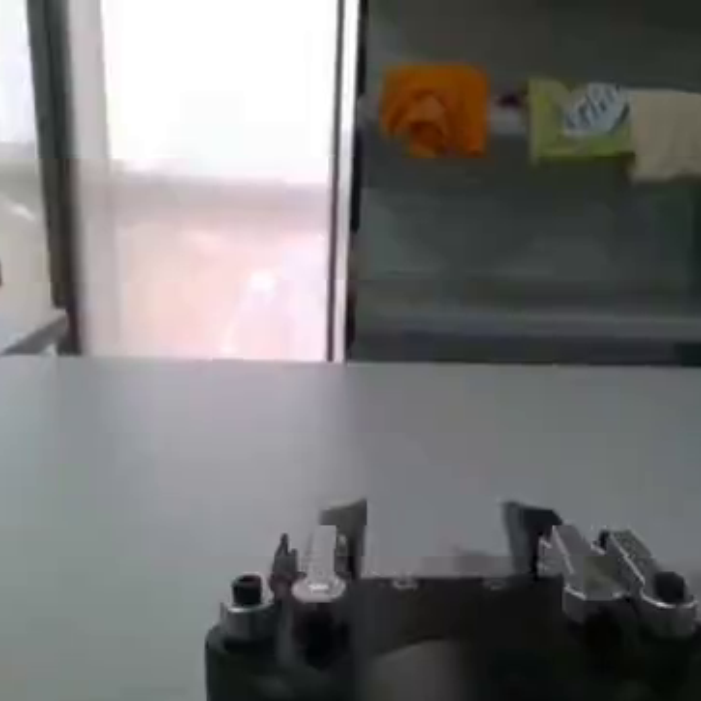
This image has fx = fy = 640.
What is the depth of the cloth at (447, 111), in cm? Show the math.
Real size ≈ 18.3 cm
Endpoints: (381, 111), (487, 111)
Size in pixels = 487 − 381 = 106 px
Distance from the camera = focal length × real size ÷ size in pixels = 640 × 18.3 ÷ 106 = 110.5 cm
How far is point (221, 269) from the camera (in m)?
1.671
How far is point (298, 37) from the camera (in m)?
1.531
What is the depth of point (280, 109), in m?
1.572
